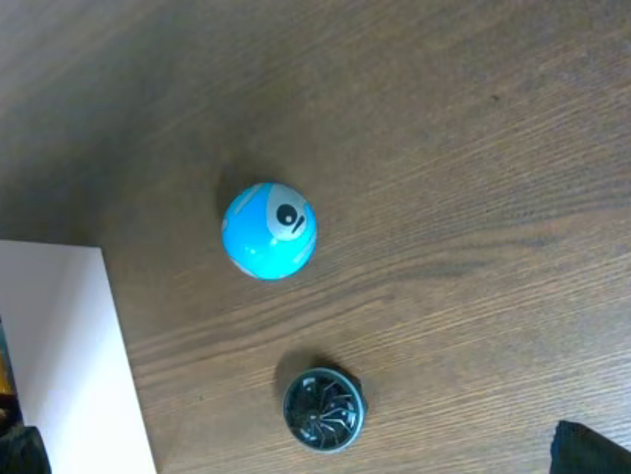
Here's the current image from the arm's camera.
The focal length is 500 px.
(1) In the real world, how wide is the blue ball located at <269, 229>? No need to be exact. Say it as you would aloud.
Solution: Six centimetres.
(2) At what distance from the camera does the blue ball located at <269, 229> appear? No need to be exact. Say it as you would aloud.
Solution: Twenty-nine centimetres.
